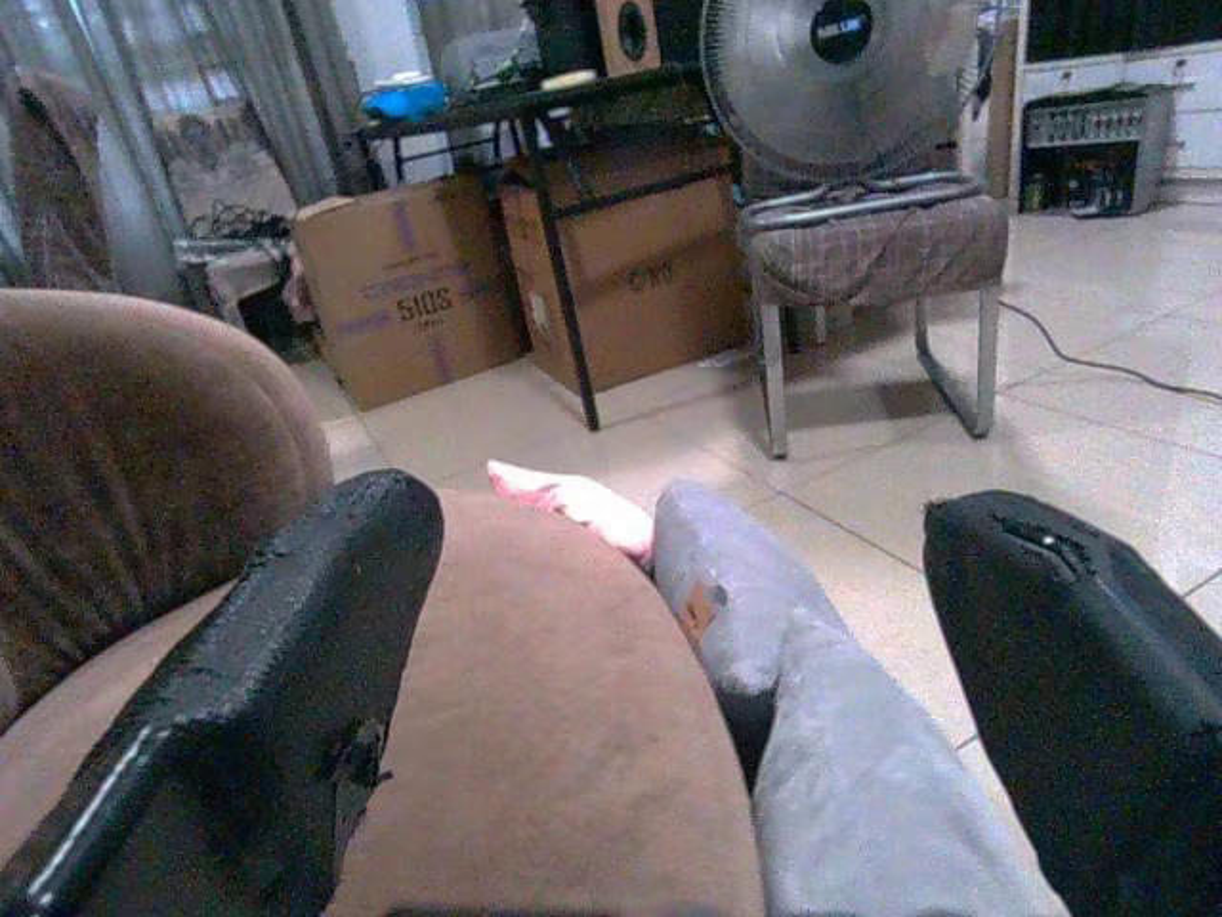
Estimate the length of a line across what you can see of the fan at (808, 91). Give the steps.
Physical span ≈ 41.8 cm
Edges: (709, 91), (959, 91)
Span in the image = 959 - 709 = 250 px
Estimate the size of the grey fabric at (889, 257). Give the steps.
Physical span ≈ 37.1 cm
Edges: (768, 278), (1007, 237)
Span in the image = √((1007 - 768)² + (278 - 237)²) = 242 px
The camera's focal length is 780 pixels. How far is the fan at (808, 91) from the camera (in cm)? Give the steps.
Distance = focal length × physical span / span in the image = 780 × 41.8 / 250 = 130.4 cm
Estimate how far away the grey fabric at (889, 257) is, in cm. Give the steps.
Distance = focal length × physical span / span in the image = 780 × 37.1 / 242 = 119.6 cm
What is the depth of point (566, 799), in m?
0.382
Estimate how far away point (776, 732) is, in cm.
39.8
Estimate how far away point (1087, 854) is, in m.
0.071
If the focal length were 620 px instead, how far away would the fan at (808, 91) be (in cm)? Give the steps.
Distance = focal length × physical span / span in the image = 620 × 41.8 / 250 = 103.7 cm
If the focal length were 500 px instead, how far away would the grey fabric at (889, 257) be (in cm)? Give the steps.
Distance = focal length × physical span / span in the image = 500 × 37.1 / 242 = 76.7 cm
